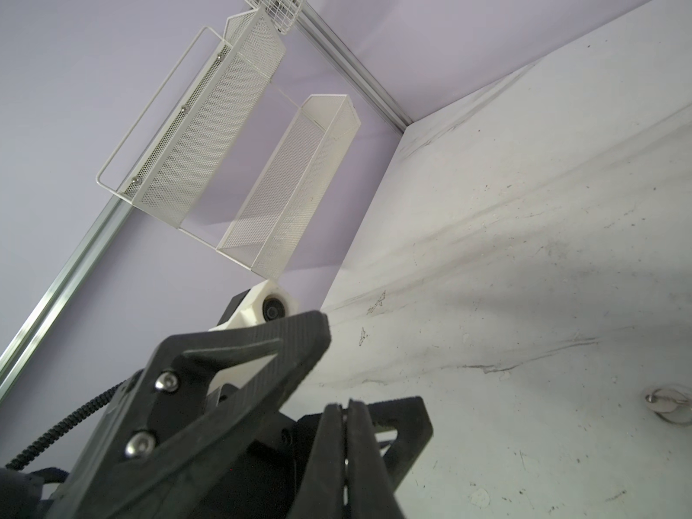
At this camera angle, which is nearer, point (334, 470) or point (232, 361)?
point (334, 470)

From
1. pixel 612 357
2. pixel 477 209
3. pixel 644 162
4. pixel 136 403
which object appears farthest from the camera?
pixel 477 209

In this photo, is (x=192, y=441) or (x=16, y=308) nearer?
(x=192, y=441)

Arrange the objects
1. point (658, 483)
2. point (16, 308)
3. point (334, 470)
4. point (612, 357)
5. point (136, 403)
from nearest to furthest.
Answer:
point (334, 470) → point (136, 403) → point (658, 483) → point (612, 357) → point (16, 308)

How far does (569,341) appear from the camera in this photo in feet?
0.802

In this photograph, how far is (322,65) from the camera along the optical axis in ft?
2.089

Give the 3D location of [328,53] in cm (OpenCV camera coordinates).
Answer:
(-3.9, -42.8, 63.5)

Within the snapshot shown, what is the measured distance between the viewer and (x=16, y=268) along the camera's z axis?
420 mm

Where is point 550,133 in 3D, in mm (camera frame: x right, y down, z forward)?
(252, -145, 357)

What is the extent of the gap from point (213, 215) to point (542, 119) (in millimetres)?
537

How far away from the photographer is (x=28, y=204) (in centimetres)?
42.0

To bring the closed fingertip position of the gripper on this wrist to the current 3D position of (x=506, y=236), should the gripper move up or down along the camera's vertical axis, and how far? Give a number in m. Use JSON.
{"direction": "up", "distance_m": 0.073}

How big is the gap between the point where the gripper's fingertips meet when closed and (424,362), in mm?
274

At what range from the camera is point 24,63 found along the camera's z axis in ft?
1.341

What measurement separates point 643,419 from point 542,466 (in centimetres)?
7.2

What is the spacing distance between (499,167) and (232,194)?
17.90 inches

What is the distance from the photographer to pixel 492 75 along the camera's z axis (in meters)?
0.523

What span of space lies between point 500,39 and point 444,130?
0.151 metres

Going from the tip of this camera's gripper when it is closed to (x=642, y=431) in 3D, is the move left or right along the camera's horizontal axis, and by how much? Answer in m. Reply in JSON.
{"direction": "right", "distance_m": 0.191}

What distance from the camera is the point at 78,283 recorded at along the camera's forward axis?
44.4cm

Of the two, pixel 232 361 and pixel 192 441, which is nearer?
pixel 192 441

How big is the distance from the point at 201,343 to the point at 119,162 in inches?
19.80

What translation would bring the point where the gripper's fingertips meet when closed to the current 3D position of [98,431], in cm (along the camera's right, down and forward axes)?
(-8.1, 0.6, 0.3)

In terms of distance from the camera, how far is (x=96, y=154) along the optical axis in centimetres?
45.1

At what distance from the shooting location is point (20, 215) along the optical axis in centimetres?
41.7

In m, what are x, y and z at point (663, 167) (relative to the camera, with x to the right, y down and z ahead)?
(0.270, -0.073, 0.248)

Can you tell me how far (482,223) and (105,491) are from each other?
0.396 meters
